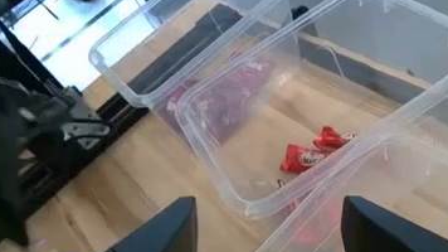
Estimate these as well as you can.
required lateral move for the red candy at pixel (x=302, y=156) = right
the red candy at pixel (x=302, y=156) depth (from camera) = 517 mm
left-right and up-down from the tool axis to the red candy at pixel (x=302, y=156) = 71 mm to the right, then 142 mm down
